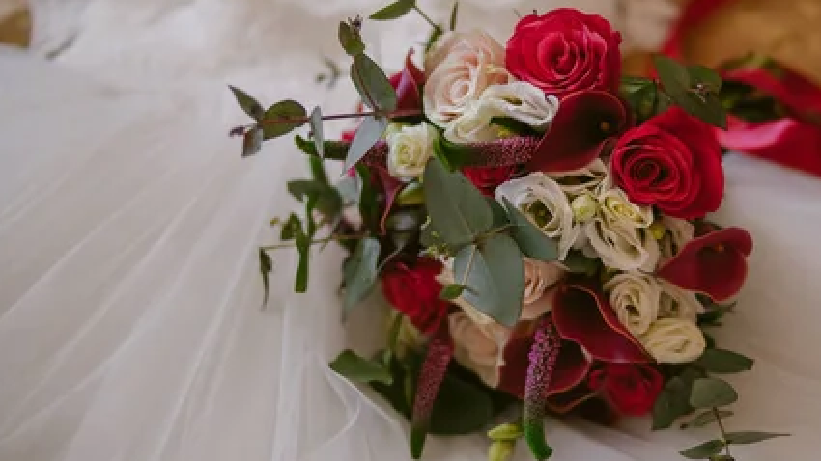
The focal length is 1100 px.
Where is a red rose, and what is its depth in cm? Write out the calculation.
Location: (671, 164)
Edge pixels: (619, 139), (721, 191)
Span in the image = √((721 - 619)² + (191 - 139)²) = 114 px
Real span ≈ 6.0 cm
Depth = focal length × real span / span in the image = 1100 × 6.0 / 114 = 57.9 cm
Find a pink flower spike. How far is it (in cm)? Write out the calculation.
Location: (539, 386)
Edge pixels: (534, 456), (545, 319)
Span in the image = √((545 - 534)² + (456 - 319)²) = 137 px
Real span ≈ 7.6 cm
Depth = focal length × real span / span in the image = 1100 × 7.6 / 137 = 61.0 cm
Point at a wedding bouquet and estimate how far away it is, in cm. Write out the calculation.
Location: (526, 228)
Edge pixels: (329, 74), (769, 436)
Span in the image = √((769 - 329)² + (436 - 74)²) = 570 px
Real span ≈ 31.3 cm
Depth = focal length × real span / span in the image = 1100 × 31.3 / 570 = 60.4 cm
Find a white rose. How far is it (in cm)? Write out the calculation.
Location: (460, 74)
Edge pixels: (427, 116), (489, 37)
Span in the image = √((489 - 427)² + (116 - 37)²) = 100 px
Real span ≈ 5.6 cm
Depth = focal length × real span / span in the image = 1100 × 5.6 / 100 = 61.6 cm
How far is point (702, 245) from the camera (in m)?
0.596
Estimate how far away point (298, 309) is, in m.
0.679
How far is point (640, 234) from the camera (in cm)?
59.4
